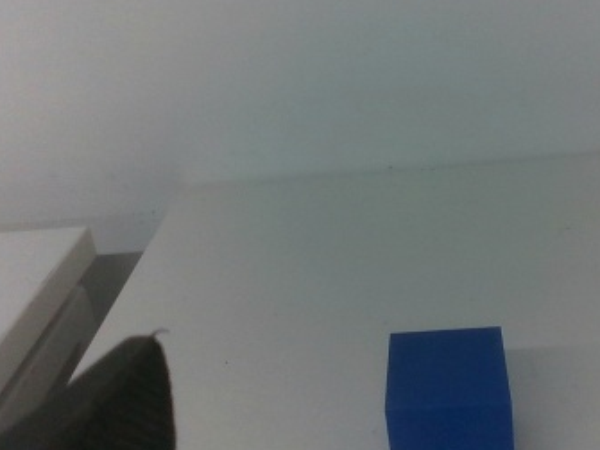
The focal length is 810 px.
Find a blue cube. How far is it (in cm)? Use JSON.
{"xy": [448, 411], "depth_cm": 31.0}
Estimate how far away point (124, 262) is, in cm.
60.7
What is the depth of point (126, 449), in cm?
10.0
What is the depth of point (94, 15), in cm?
58.5
